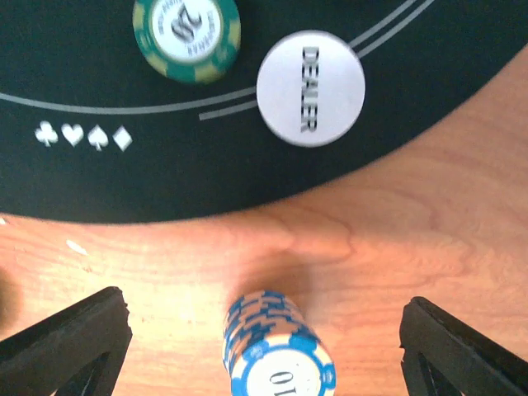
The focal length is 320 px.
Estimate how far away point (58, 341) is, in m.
0.063
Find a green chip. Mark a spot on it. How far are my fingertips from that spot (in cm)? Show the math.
Where the fingertips would meet: pixel (268, 311), depth ≈ 9.5 cm
Green chip: pixel (187, 39), depth ≈ 12.2 cm
Forward = object depth - fingertip depth = 12.2 - 9.5 = 2.7 cm
Right of the fingertips ≈ -3.0 cm
Down from the fingertips ≈ -9.4 cm
Total distance = √(forward² + right² + down²) = √(2.7² + (-3.0)² + (-9.4)²) = 10.2 cm
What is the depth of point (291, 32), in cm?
13.9
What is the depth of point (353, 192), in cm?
15.3
